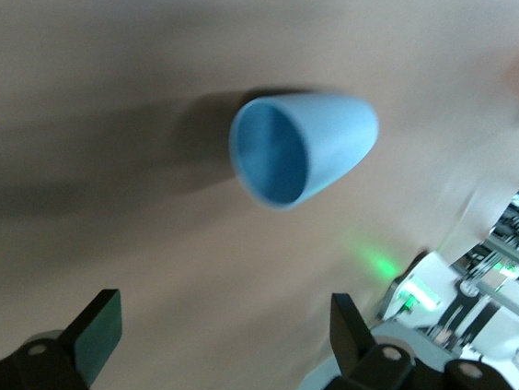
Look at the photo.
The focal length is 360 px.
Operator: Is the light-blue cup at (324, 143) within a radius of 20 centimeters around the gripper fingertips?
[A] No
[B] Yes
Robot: [B]
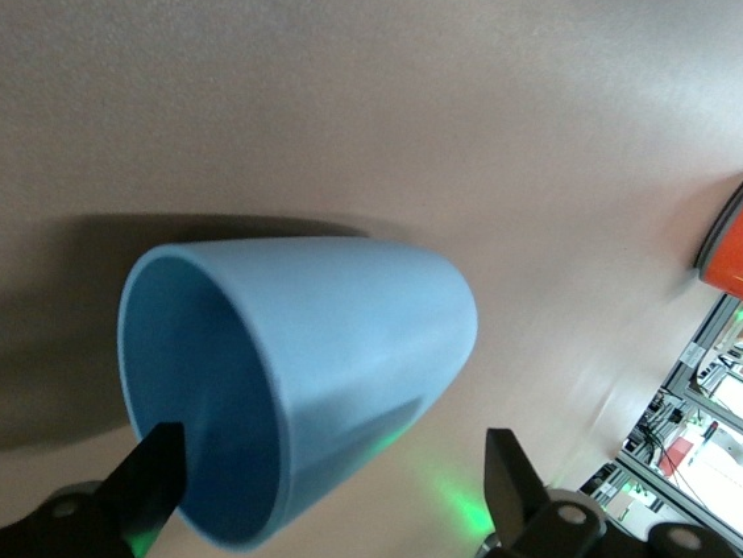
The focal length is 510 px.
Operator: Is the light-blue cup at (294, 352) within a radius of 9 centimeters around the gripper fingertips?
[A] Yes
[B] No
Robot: [A]
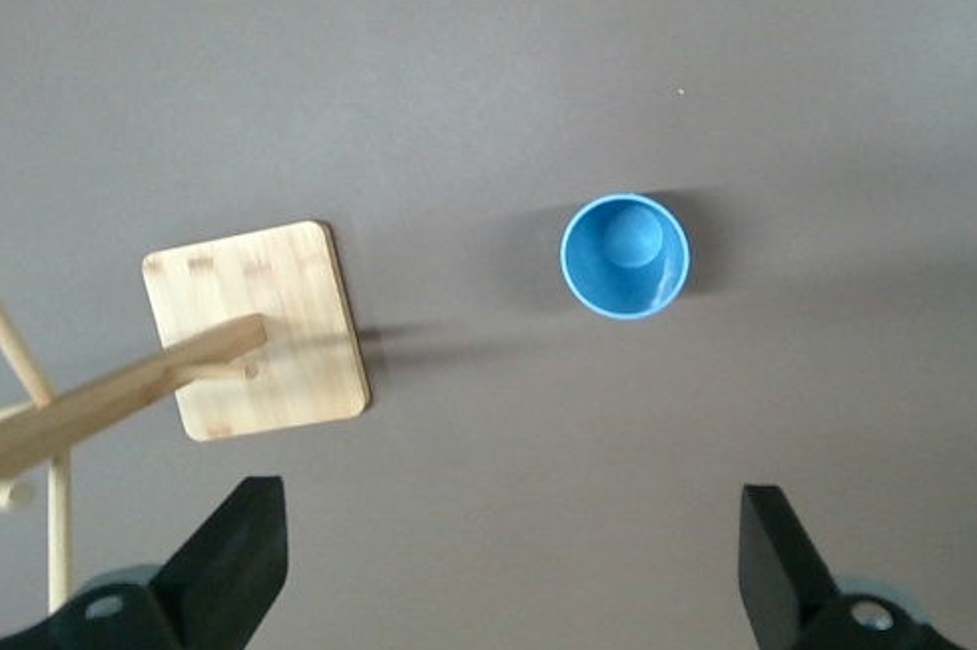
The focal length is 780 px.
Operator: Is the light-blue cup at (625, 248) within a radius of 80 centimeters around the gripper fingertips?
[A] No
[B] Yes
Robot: [B]
